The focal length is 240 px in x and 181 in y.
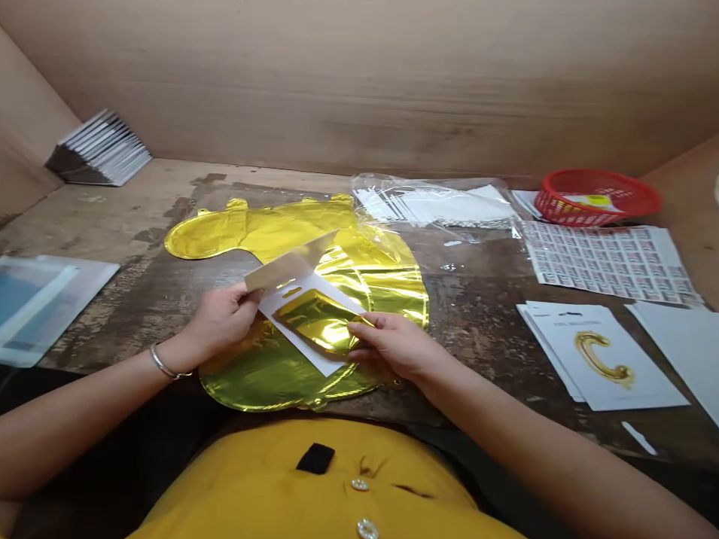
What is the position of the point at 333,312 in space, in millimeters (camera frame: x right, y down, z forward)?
(-36, 75, 318)

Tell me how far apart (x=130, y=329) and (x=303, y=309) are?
23.6 cm

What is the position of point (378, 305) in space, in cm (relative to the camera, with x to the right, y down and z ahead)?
(2.5, 7.0, 36.0)

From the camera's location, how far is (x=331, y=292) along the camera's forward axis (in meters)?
0.353

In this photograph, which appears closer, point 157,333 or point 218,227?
point 157,333

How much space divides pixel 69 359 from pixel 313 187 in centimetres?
54.5

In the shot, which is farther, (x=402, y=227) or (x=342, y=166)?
(x=342, y=166)

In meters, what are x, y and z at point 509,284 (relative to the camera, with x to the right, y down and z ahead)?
(0.227, 0.032, 0.444)

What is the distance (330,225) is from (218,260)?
0.703 feet

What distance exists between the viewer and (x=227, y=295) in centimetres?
23.8

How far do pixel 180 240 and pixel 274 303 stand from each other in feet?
0.766

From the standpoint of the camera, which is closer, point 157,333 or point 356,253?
point 157,333

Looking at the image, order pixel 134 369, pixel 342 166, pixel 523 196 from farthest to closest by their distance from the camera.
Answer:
pixel 523 196 > pixel 342 166 > pixel 134 369

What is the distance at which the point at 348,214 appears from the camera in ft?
1.534

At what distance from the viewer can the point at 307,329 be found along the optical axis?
11.75 inches

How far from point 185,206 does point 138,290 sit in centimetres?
24.1

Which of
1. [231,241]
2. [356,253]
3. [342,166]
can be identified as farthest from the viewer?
[342,166]

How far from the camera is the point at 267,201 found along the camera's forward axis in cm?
45.9

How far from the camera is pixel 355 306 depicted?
1.130 feet

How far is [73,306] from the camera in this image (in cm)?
25.0

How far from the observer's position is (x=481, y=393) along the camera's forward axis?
23.4 cm

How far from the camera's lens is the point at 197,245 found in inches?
14.11

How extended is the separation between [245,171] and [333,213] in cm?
26.5
